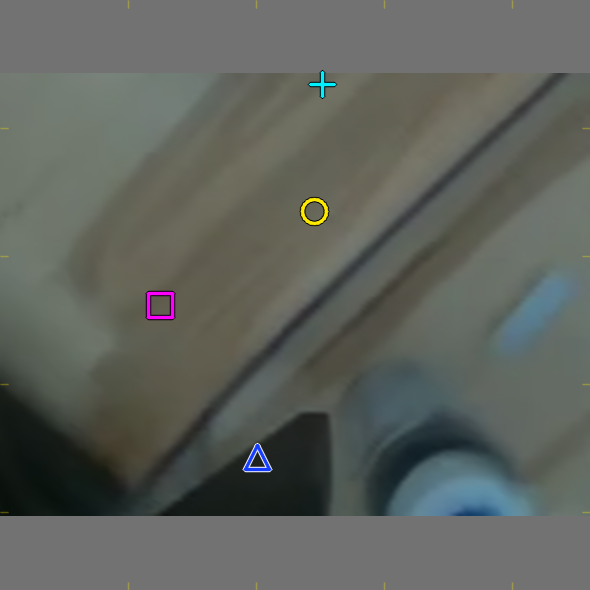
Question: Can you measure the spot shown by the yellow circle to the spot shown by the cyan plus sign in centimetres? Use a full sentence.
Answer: Measured in 3D, the distance from the spot shown by the yellow circle to the spot shown by the cyan plus sign is 3.8 centimeters.

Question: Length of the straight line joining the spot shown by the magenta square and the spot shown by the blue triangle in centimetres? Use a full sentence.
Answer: The Euclidean distance from the spot shown by the magenta square to the spot shown by the blue triangle measures 17.0 centimeters.

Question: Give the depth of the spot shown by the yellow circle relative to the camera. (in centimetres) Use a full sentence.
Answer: In camera coordinates, the spot shown by the yellow circle has a depth of 25.2 centimeters.

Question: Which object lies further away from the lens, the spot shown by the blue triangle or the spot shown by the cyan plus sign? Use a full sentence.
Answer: Checking the spot shown by the blue triangle against the spot shown by the cyan plus sign, the farther from the camera turns out to be the spot shown by the cyan plus sign.

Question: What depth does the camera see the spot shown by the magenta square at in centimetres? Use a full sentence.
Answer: In camera coordinates, the spot shown by the magenta square has a depth of 25.4 centimeters.

